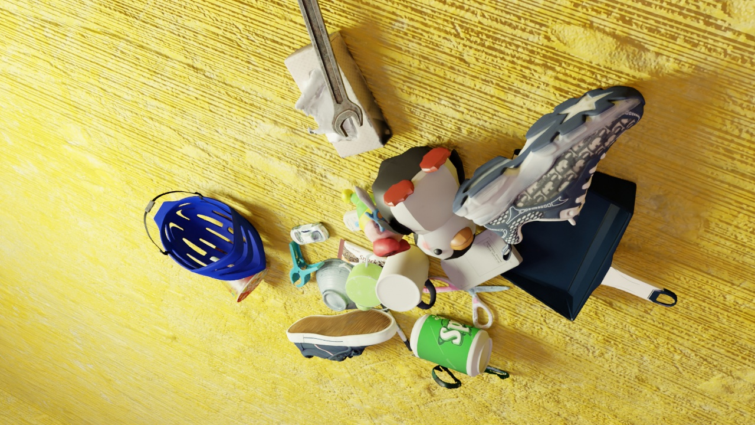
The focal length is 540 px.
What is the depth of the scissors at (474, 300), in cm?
100.0
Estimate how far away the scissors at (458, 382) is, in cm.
104.0
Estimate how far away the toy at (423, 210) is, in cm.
84.7
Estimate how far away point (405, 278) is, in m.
0.92
